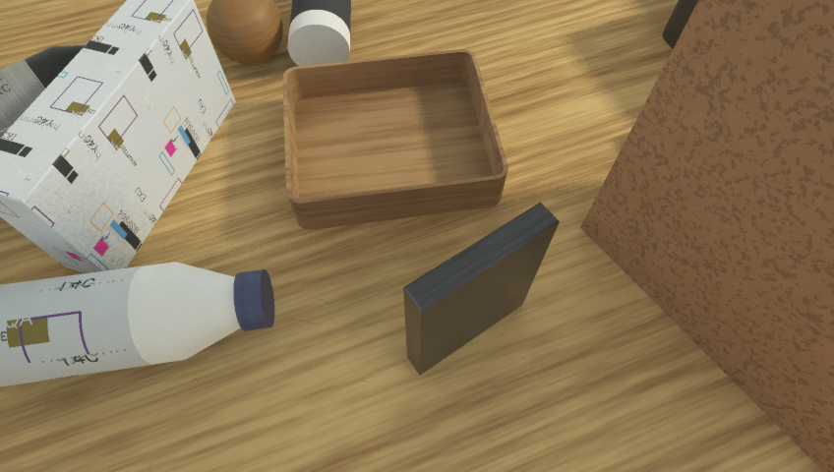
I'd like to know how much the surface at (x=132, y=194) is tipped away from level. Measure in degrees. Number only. 90
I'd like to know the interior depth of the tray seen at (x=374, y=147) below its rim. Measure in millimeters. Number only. 27
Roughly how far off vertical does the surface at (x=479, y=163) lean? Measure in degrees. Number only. 90
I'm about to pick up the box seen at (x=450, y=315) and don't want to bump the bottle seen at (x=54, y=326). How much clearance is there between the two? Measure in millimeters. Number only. 69
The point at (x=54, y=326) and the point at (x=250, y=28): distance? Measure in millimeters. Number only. 219
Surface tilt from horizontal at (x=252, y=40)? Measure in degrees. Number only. 77
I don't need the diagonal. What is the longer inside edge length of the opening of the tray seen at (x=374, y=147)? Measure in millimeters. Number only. 123
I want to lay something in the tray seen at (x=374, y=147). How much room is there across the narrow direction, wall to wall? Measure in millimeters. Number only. 104
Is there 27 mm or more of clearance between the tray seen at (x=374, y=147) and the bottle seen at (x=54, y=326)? Yes
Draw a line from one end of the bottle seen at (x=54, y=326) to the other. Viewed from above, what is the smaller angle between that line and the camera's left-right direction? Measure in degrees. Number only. 9
